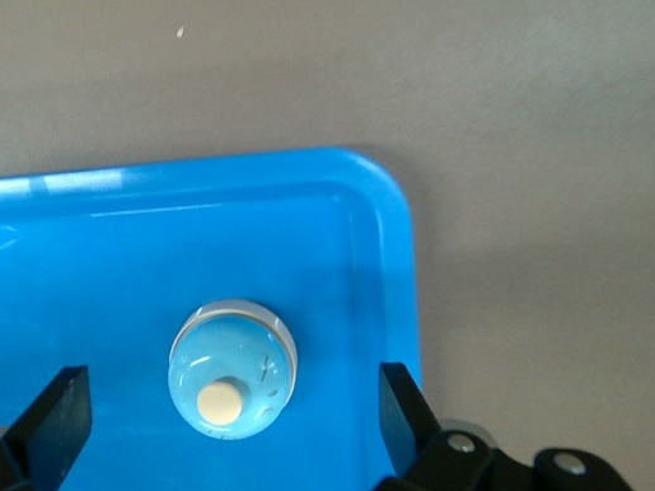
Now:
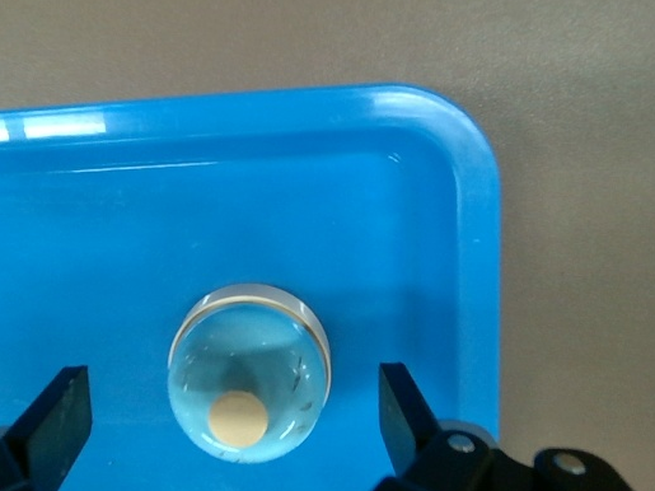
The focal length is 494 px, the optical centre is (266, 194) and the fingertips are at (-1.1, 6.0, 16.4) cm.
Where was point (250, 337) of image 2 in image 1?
[230, 341]
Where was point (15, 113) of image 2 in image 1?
[40, 176]
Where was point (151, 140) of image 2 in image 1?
[150, 193]
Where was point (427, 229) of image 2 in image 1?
[363, 252]
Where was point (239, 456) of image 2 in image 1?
[223, 433]
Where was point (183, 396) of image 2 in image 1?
[179, 387]
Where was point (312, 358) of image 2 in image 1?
[277, 355]
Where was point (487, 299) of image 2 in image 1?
[407, 305]
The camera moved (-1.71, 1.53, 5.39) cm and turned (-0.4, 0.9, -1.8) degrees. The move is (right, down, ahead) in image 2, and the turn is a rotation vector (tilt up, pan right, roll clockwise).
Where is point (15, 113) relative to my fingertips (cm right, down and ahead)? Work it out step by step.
In image 1: (40, 176)
Lens distortion: small
Without the rotation = (40, 176) rotated by (0.4, -0.9, 1.8) degrees = (31, 165)
Shift in y = 165 - 113 = 52 px
Pixels from centre = 165 - 194 = -29 px
Depth = (focal length * move down - pixels from centre * move ahead) / shift = (494 * 1.53 - (-29) * 5.39) / 52 = (755.82 - (-156.31)) / 52 = 912.13 / 52 = 17.5 cm
Right of the camera = (x - centre x) * depth / focal length = (15 - 266) * 17.5 / 494 = -8.9 cm
Down from the camera = (y - centre y) * depth / focal length = (113 - 194) * 17.5 / 494 = -2.9 cm
From the fingertips = (right, down, depth) - fingertips = (-8.9, -2.9, 17.5) - (-1.1, 6.0, 16.4) = (-7.8, -8.9, 1.1) cm
Between the fingers? no
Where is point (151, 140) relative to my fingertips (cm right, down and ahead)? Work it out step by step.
In image 1: (150, 193)
Lens distortion: small
Without the rotation = (150, 193) rotated by (0.4, -0.9, 1.8) degrees = (142, 186)
Shift in y = 186 - 140 = 46 px
Pixels from centre = 186 - 194 = -8 px
Depth = (focal length * move down - pixels from centre * move ahead) / shift = (494 * 1.53 - (-8) * 5.39) / 46 = (755.82 - (-43.12)) / 46 = 798.94 / 46 = 17.4 cm
Right of the camera = (x - centre x) * depth / focal length = (151 - 266) * 17.4 / 494 = -4.1 cm
Down from the camera = (y - centre y) * depth / focal length = (140 - 194) * 17.4 / 494 = -1.9 cm
From the fingertips = (right, down, depth) - fingertips = (-4.1, -1.9, 17.4) - (-1.1, 6.0, 16.4) = (-3.0, -7.9, 1.0) cm
Between the fingers? no
